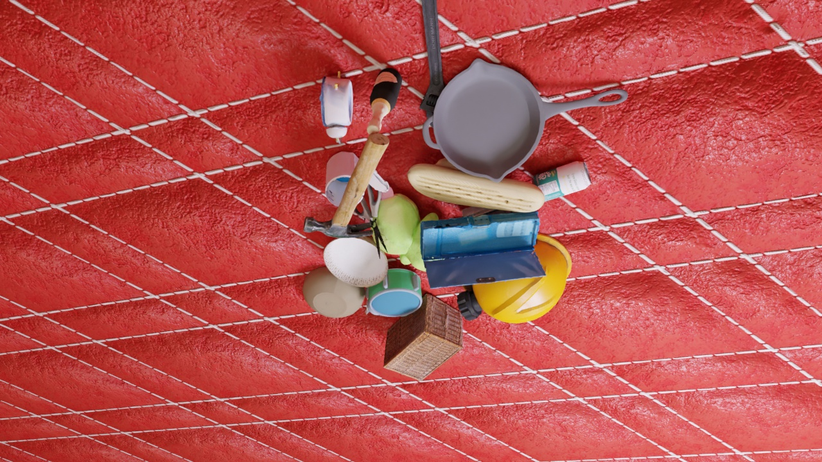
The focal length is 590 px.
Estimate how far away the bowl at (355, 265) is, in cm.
129.2
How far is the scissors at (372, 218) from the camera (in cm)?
118.8
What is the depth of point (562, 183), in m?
1.091
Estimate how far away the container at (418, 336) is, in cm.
141.9
